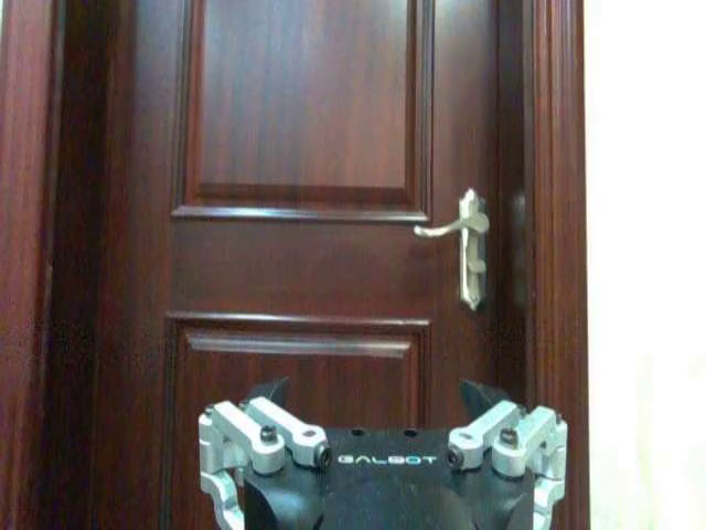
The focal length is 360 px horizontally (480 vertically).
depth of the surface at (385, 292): 23.4in
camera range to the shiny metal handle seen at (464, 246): 23.0in
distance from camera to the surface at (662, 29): 20.2in
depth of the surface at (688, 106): 20.0in
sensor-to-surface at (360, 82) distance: 24.1in
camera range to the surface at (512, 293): 21.3in
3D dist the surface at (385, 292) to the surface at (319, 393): 6.5in
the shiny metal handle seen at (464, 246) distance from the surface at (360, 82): 10.8in
